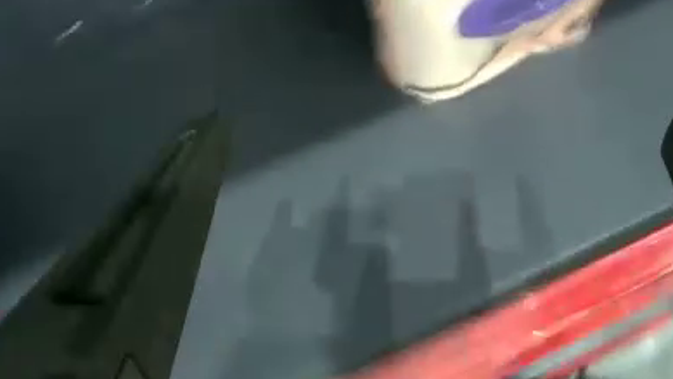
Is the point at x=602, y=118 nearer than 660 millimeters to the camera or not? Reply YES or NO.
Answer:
YES.
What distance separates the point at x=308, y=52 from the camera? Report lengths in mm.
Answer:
409 millimeters.
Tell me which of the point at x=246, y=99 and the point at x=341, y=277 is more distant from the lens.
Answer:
The point at x=246, y=99.
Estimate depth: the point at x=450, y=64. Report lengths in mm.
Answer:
330 millimeters.
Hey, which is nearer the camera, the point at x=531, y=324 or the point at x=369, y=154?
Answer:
The point at x=531, y=324.
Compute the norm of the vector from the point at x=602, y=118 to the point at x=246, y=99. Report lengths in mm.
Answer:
235 millimeters.
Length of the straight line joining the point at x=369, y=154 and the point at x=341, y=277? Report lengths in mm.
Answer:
80 millimeters.
